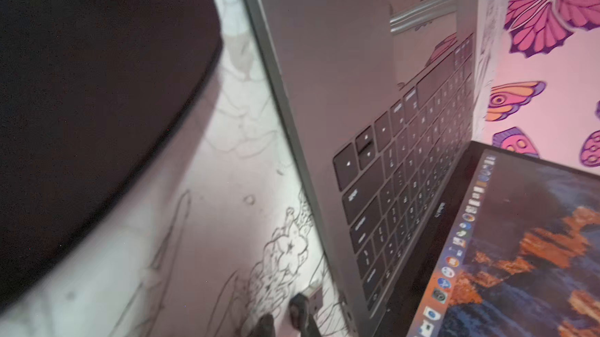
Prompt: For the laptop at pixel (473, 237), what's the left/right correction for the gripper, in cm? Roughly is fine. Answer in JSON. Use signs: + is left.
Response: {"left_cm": -16}

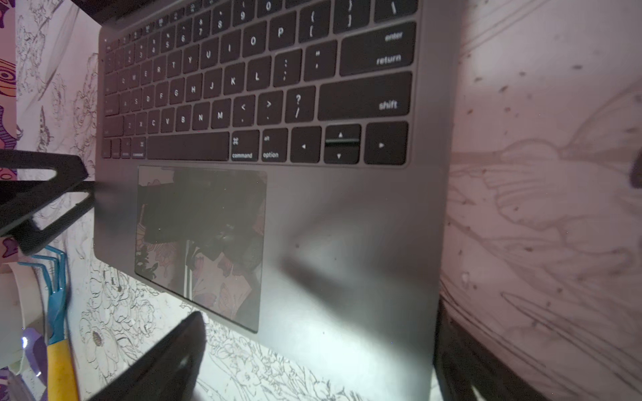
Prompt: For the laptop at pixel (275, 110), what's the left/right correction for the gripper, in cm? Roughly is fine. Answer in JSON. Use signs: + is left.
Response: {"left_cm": 2}

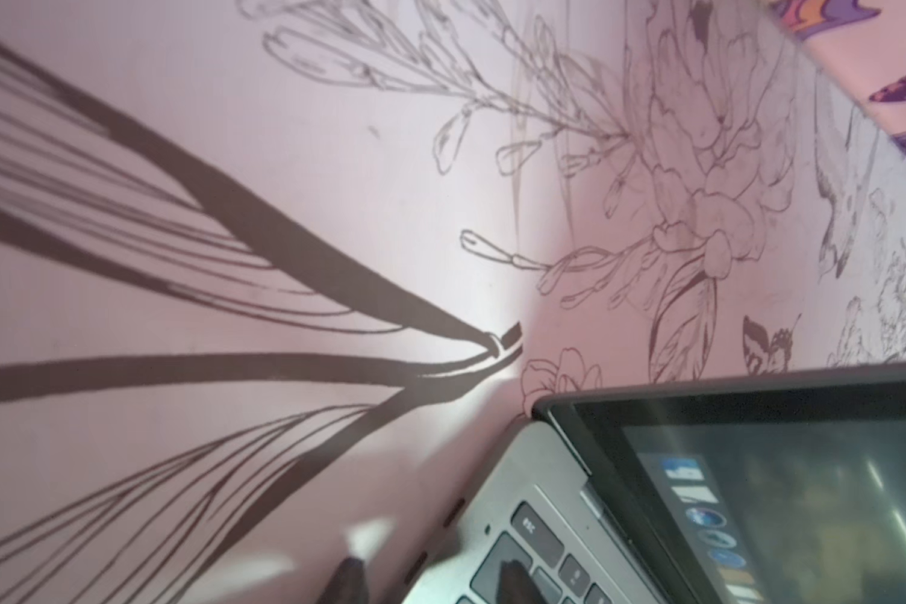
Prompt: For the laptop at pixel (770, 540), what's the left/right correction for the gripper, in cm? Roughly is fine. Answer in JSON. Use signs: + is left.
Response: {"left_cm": -9}

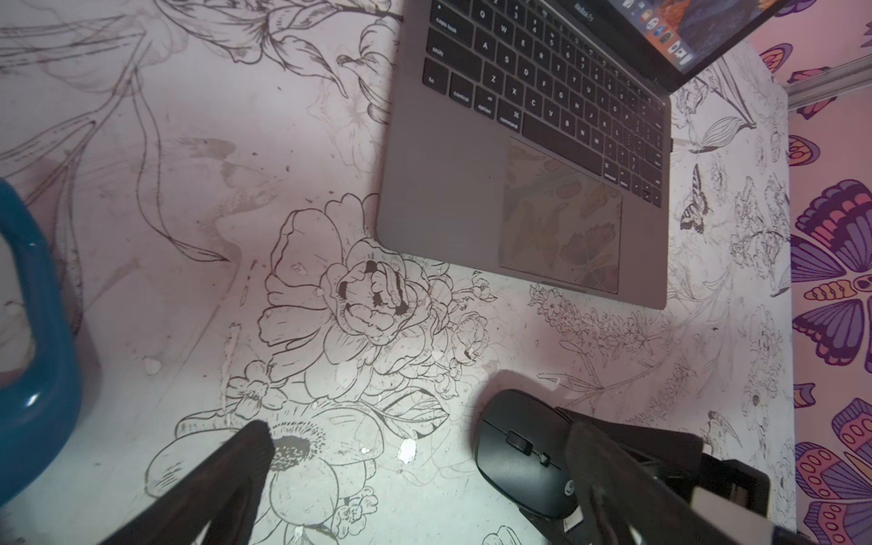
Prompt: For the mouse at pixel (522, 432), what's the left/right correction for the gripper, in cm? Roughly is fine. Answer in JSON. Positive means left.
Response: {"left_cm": -6}

